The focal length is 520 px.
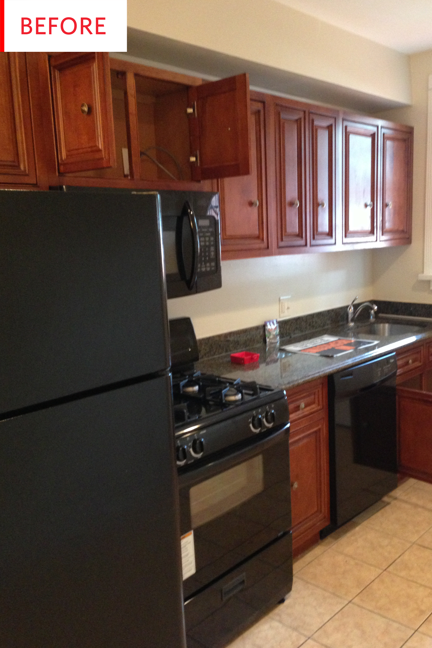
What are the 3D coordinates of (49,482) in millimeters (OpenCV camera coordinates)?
(-330, 314, 1036)

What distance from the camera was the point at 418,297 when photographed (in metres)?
3.68

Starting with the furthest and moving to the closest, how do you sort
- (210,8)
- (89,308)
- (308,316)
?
(308,316) > (210,8) > (89,308)

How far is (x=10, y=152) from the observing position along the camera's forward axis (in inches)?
61.2

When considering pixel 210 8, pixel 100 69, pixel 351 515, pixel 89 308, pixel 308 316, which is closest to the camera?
pixel 89 308

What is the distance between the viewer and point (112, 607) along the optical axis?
3.86ft

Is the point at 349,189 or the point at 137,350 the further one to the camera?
the point at 349,189

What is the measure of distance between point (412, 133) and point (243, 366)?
2131 millimetres

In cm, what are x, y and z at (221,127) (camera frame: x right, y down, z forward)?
(2, -79, 209)

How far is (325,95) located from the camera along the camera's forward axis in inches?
122

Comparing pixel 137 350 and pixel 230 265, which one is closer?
pixel 137 350

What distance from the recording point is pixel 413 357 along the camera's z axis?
3.14 m

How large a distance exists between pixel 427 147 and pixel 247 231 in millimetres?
1752

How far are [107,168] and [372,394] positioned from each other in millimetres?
1728

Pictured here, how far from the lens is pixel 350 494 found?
264 centimetres

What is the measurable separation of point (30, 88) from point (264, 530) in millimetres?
1753

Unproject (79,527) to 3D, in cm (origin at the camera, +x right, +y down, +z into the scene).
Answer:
(-29, 43, 110)

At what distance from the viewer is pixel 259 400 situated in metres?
1.98

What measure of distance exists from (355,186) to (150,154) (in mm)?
1399

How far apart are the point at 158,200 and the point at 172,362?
4.25 ft

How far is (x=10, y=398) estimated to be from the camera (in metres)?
0.97

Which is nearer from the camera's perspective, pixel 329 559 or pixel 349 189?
pixel 329 559

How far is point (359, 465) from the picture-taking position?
8.80 ft
